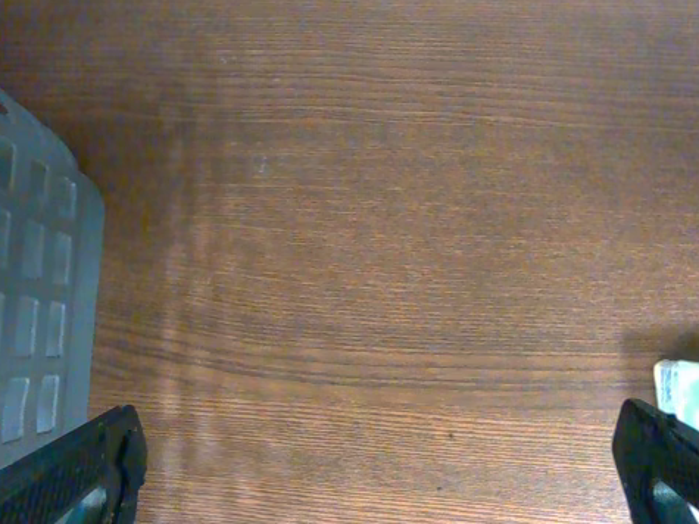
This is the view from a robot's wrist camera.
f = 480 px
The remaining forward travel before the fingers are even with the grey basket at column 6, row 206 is 5 in.
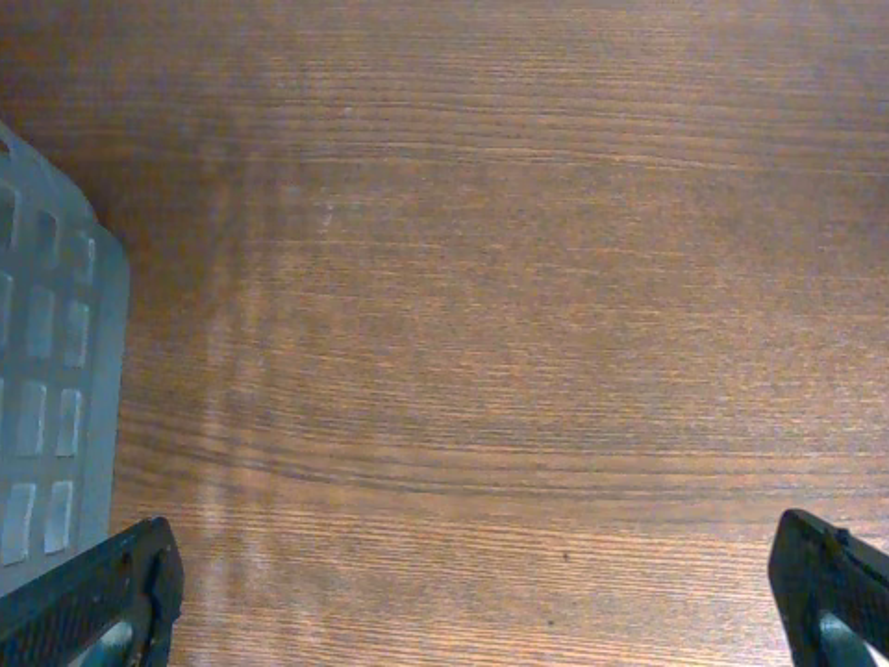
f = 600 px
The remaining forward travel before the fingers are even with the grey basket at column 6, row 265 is 5 in.
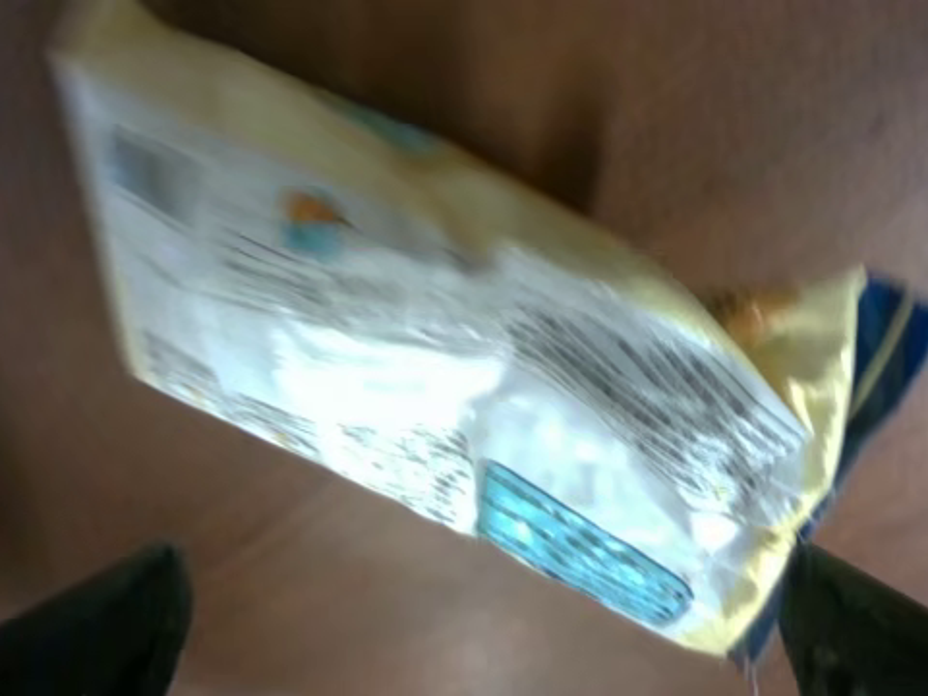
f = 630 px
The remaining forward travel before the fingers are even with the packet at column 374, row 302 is 2 in.
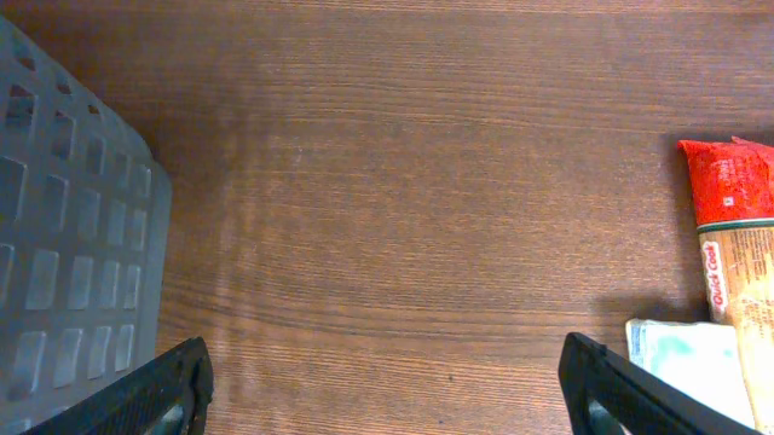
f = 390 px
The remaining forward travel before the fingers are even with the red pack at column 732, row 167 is 7 in.
